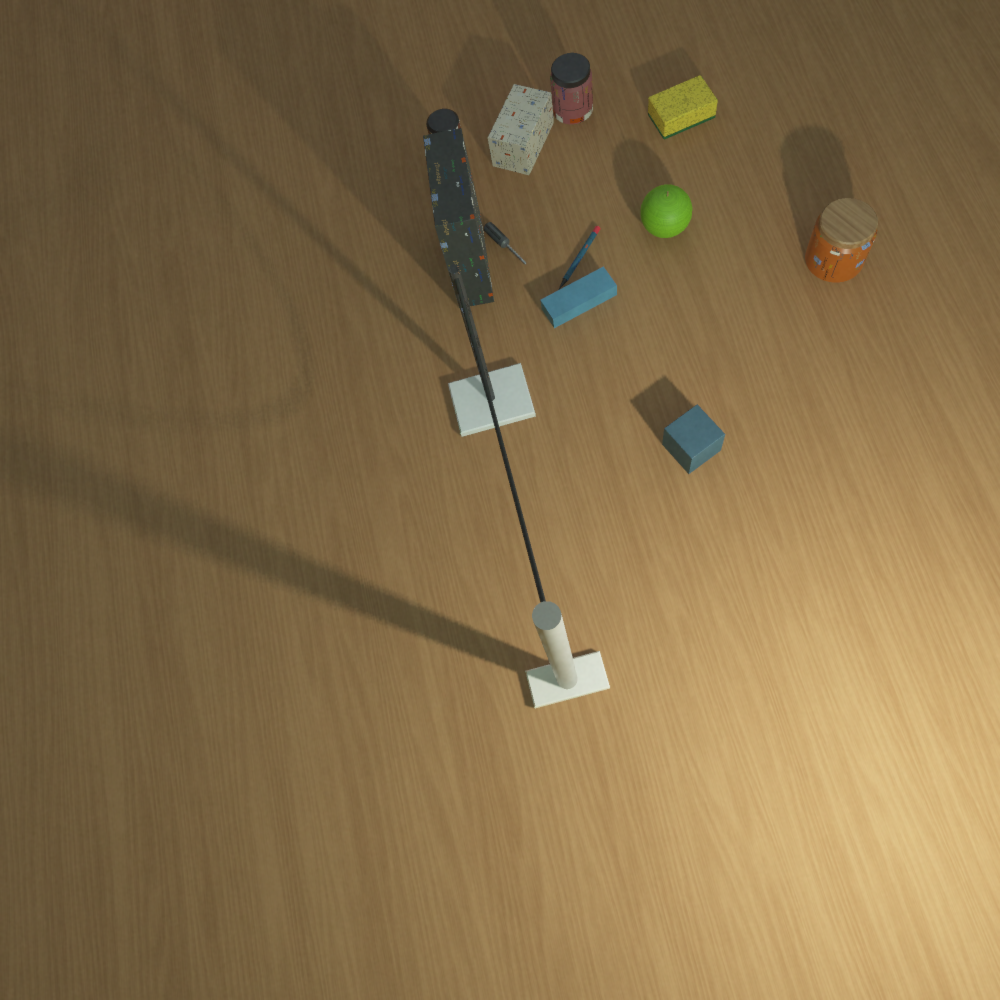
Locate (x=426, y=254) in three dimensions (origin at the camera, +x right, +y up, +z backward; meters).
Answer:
(-0.123, 0.412, -1.517)

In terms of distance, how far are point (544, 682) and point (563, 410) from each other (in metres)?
0.417

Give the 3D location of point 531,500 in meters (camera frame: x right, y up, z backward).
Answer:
(0.047, -0.001, -1.345)

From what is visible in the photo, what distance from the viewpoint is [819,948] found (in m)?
1.102

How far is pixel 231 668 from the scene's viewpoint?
51.65 inches

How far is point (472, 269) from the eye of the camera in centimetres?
137.8

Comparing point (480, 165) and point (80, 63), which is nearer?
point (480, 165)

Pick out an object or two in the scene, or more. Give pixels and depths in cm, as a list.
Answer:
- pen (580,255): 146.9 cm
- box (458,212): 127.6 cm

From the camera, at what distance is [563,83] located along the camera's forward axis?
1486 mm

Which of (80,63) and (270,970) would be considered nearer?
(270,970)

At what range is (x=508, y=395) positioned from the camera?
1.392m

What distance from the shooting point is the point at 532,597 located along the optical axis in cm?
129.4

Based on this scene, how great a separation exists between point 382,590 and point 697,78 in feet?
3.287

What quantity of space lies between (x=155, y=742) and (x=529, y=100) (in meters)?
1.170

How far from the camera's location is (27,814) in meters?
1.275

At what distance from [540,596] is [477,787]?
44.1 cm

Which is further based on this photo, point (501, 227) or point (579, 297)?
point (501, 227)

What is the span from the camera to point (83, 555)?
140.2 cm
